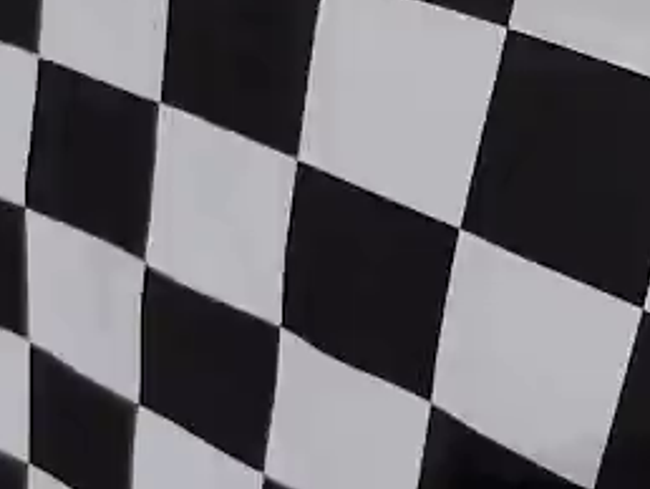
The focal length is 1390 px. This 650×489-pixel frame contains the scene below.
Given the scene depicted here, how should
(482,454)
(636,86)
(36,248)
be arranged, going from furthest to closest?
(36,248)
(482,454)
(636,86)

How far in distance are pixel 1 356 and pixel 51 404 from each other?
11mm

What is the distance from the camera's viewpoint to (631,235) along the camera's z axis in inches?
4.84

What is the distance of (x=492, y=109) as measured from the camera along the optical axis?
128 millimetres

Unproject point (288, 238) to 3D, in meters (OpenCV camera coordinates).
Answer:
(-0.004, -0.001, 0.148)

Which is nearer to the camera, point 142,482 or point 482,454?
point 482,454

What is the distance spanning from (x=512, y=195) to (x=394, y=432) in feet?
0.104

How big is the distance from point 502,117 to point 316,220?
0.085ft

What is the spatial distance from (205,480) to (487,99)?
0.064 m

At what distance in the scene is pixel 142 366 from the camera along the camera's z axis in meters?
0.167

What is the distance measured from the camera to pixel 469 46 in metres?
0.127

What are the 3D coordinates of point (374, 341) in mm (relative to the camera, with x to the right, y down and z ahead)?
(5, 10, 145)

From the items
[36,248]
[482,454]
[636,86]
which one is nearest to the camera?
[636,86]

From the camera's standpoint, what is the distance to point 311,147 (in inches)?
5.59

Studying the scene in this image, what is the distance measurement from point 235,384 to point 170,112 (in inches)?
1.26

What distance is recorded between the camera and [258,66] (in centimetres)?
14.3

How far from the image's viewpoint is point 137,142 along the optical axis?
157mm

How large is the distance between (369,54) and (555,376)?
0.119 ft

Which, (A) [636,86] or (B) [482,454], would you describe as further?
(B) [482,454]

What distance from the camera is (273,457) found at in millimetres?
159

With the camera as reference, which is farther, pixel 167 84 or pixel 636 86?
pixel 167 84

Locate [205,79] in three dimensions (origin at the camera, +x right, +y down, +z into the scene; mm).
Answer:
(-13, -18, 148)

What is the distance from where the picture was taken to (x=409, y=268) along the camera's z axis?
139 mm
